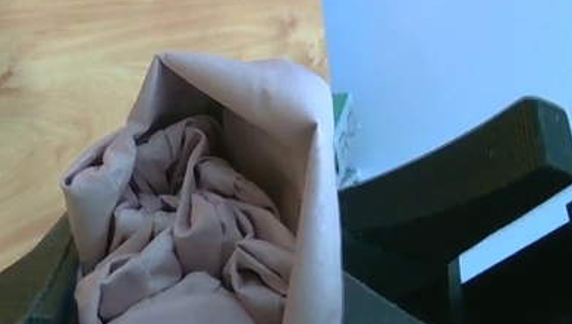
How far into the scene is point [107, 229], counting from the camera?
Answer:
Maybe 10.6 centimetres.
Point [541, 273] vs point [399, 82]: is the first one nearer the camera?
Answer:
Yes
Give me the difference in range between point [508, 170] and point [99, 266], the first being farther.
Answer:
The gap is 4.8 centimetres.
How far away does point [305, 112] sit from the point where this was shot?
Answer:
Around 9.7 centimetres.
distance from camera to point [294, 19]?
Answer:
I'd estimate 66.1 centimetres.
